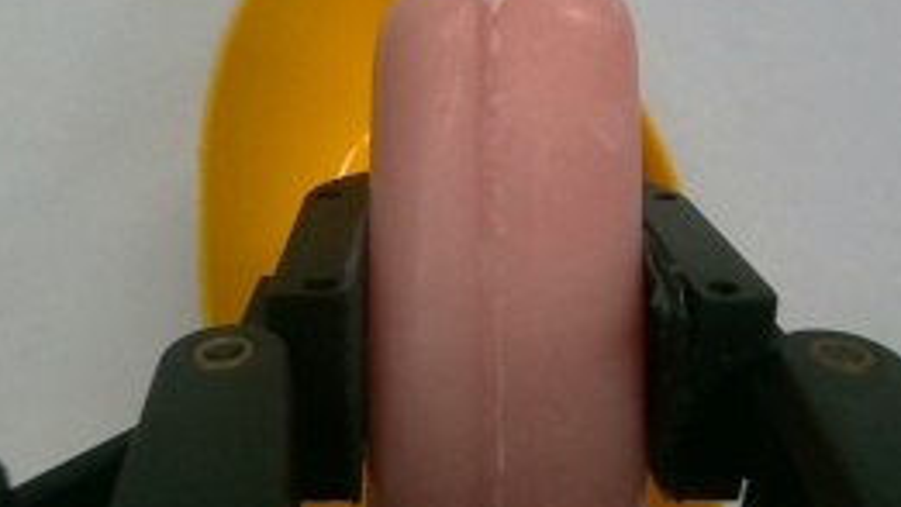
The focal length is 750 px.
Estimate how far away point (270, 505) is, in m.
0.055
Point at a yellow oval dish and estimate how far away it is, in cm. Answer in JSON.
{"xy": [288, 122], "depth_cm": 12.8}
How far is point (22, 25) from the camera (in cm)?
17.4
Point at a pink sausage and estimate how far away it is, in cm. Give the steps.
Pixel: (505, 432)
Opposite edges: (371, 316), (640, 312)
Size in the image = sqrt((640 - 371)^2 + (316 - 312)^2) = 269 px
Actual size: about 2.6 cm
Depth = focal length * actual size / size in the image = 750 * 2.6 / 269 = 7.2 cm
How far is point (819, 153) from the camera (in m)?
0.172
